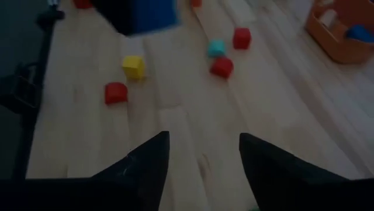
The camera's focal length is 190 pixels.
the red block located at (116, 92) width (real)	0.04 metres
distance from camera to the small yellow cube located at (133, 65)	0.34 metres
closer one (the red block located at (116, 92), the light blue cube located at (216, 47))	the red block
